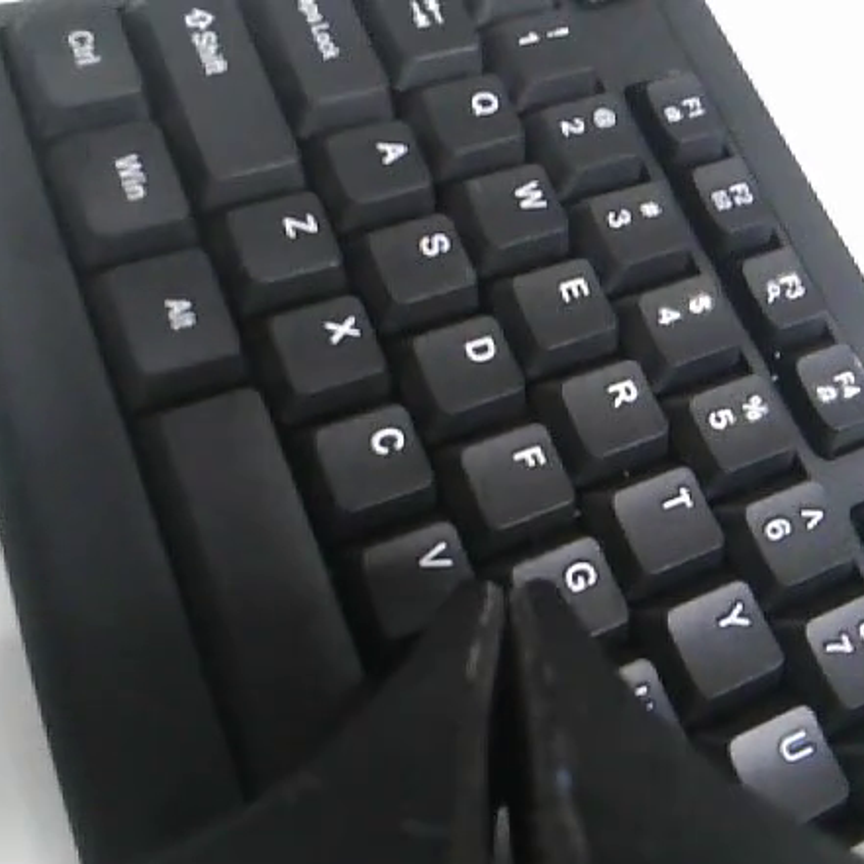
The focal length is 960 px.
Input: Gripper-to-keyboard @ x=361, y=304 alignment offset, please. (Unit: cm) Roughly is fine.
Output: Left 2 cm and up 4 cm.
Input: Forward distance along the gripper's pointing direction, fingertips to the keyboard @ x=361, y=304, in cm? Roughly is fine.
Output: Around 5 cm.
